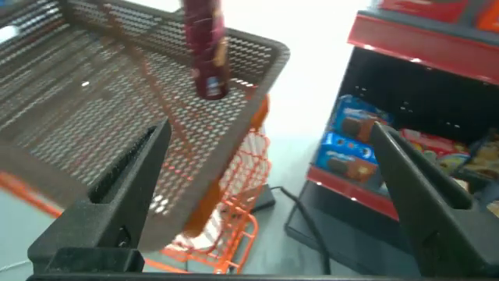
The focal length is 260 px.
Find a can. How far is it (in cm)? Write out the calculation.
Location: (204, 47)
Edge pixels: (192, 50), (226, 46)
Apparent size = sqrt((226 - 192)^2 + (50 - 46)^2) = 34 px
Real size: about 4.8 cm
Distance from the camera = focal length * real size / apparent size = 260 * 4.8 / 34 = 36.7 cm
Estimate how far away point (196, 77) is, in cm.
39.3
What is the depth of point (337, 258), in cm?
97.0
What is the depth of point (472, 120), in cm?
59.8
